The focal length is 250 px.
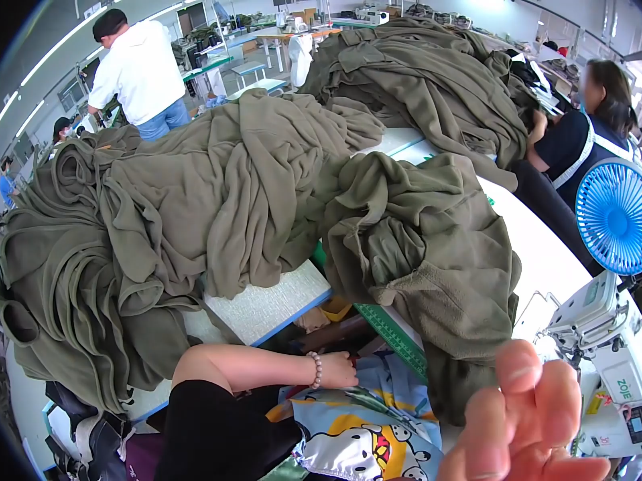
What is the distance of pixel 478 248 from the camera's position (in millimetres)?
369

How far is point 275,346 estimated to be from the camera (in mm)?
735

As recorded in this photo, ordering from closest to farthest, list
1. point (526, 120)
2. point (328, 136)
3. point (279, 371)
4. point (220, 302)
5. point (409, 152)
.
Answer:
point (279, 371)
point (220, 302)
point (328, 136)
point (409, 152)
point (526, 120)

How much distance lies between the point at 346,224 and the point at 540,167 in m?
0.78

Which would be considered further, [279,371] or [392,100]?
[392,100]

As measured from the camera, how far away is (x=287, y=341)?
0.75 metres

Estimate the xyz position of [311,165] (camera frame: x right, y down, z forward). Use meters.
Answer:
(-0.019, -0.145, 0.463)

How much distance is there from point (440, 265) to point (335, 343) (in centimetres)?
88.0

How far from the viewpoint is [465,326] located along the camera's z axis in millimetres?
262

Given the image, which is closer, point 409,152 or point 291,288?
point 291,288

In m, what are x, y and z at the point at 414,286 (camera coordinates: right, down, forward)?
(0.108, 0.053, 0.271)

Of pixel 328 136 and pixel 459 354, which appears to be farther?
pixel 328 136

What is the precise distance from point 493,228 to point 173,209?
599mm

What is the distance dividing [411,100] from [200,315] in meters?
0.72

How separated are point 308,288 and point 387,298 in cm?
17.2

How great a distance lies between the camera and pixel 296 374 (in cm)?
35.1

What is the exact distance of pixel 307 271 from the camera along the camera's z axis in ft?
1.46

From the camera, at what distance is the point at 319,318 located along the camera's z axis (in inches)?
31.59

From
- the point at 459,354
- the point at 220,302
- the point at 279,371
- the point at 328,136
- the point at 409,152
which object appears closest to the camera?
the point at 459,354

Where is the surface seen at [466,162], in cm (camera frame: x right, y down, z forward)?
(36.9, -20.4, 53.4)

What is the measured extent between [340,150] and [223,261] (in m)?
0.35

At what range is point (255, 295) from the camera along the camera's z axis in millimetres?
429

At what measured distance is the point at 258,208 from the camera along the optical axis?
407 mm
